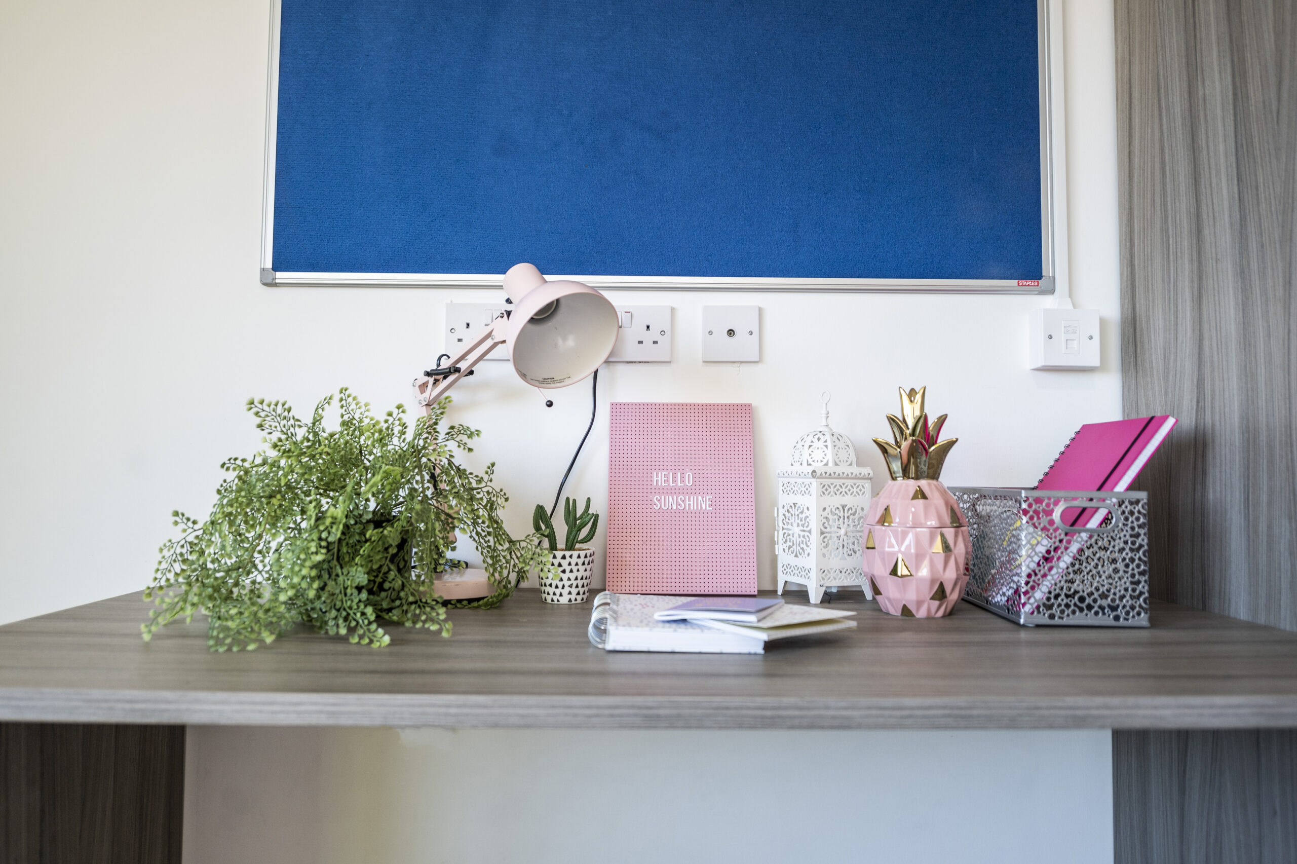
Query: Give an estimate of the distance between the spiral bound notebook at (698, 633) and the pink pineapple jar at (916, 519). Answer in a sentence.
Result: The estimated distance from the pink pineapple jar at (916, 519) to the spiral bound notebook at (698, 633) is 13.0 inches.
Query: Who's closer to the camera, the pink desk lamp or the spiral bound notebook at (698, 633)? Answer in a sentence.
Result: Looking at the pink desk lamp and the spiral bound notebook at (698, 633), what sits nearer the lens is the spiral bound notebook.
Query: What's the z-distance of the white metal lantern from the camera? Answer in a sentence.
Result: From where the picture was taken, the white metal lantern is about 43.2 inches away.
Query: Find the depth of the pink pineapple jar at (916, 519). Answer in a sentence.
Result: Looking through the camera, the pink pineapple jar at (916, 519) is about 39.3 inches away.
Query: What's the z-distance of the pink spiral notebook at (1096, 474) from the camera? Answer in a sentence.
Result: From the viewpoint of this photo, the pink spiral notebook at (1096, 474) is 42.2 inches away.
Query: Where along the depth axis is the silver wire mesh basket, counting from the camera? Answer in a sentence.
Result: The silver wire mesh basket appears at a camera distance of 38.4 inches.
